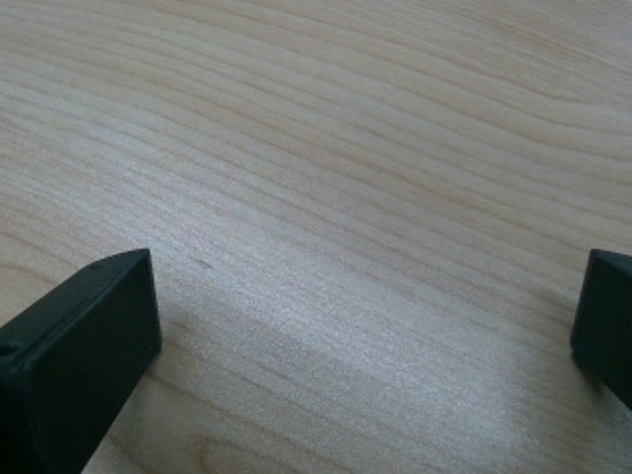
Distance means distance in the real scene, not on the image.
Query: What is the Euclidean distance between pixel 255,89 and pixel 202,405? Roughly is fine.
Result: 4 inches
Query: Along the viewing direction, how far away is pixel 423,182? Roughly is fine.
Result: 5 inches
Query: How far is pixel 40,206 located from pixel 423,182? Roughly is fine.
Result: 4 inches
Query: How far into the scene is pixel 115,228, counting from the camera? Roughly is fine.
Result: 4 inches
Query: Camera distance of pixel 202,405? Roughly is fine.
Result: 4 inches
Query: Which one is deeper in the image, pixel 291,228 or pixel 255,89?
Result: pixel 255,89
